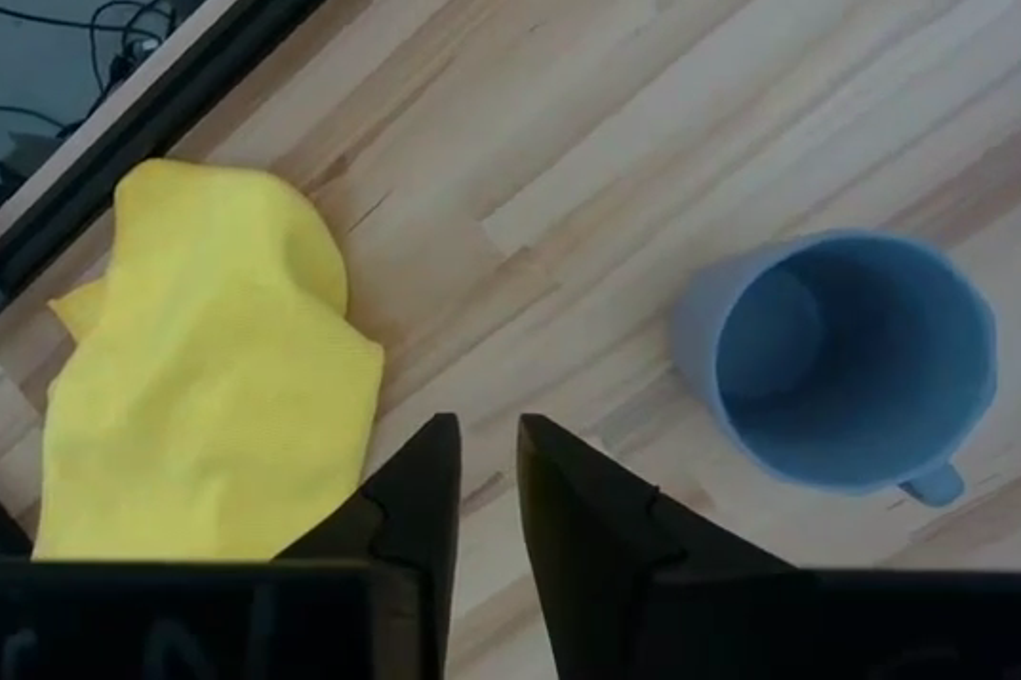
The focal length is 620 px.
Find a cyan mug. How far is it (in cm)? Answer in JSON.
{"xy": [835, 336], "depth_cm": 27.8}
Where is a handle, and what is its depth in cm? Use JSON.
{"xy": [936, 488], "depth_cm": 21.8}
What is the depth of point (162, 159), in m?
0.320
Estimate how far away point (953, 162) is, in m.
0.275
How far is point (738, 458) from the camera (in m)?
0.307
